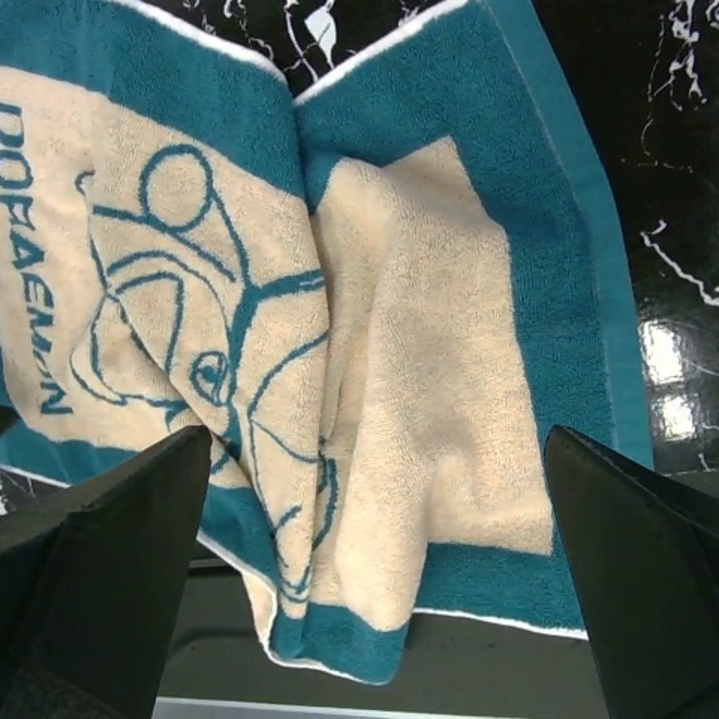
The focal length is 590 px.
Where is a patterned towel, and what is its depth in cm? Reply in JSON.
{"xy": [363, 276], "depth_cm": 29.4}
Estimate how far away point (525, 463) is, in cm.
31.1
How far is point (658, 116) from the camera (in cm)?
23.9
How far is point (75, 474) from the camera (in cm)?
44.3
